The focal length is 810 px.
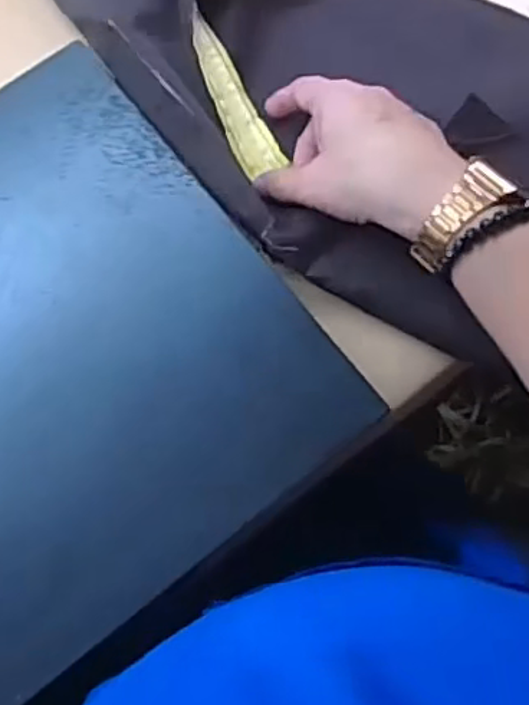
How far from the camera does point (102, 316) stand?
1.447ft

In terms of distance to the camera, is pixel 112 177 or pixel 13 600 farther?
pixel 112 177

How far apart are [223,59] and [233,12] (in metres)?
0.04

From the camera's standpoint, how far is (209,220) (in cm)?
45.0

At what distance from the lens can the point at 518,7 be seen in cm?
51.5

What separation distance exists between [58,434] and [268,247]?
0.501 feet

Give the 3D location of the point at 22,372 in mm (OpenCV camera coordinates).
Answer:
(-132, 11, 436)

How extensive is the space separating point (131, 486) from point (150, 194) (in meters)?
0.16

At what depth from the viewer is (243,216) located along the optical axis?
449mm

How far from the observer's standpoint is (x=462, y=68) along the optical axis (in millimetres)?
501

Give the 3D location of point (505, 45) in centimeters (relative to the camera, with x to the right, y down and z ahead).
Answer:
(15.4, -19.7, 50.6)

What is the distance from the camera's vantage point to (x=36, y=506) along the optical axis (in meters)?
0.43

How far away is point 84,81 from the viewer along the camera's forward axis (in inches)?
19.15

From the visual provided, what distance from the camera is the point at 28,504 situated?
42.8 cm

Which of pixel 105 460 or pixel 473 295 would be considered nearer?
pixel 473 295

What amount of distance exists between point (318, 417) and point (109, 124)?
21.5cm

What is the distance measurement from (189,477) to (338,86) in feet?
0.73

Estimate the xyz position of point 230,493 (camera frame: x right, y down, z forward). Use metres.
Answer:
(-0.018, 0.072, 0.427)

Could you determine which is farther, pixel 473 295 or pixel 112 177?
pixel 112 177

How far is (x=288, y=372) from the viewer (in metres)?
0.43

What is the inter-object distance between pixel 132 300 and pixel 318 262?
0.10m
